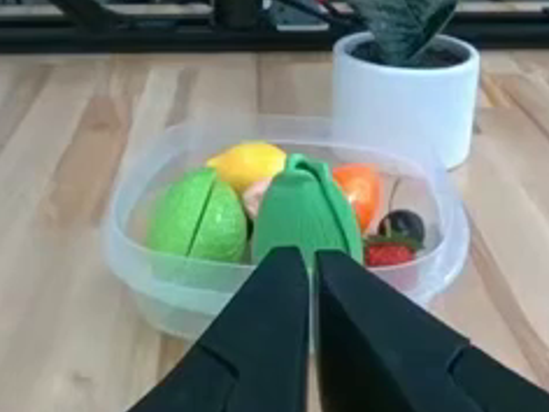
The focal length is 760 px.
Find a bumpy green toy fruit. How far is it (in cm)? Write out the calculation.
Position in the image: (308, 219)
Edges: (261, 207), (351, 211)
Span in pixels = sqrt((351 - 261)^2 + (211 - 207)^2) = 90 px
Actual span ≈ 3.7 cm
Depth = focal length * actual span / span in pixels = 760 * 3.7 / 90 = 31.2 cm
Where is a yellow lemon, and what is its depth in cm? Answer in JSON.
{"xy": [250, 161], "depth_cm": 42.0}
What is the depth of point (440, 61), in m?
0.516
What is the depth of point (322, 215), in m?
0.302
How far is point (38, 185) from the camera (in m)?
0.488
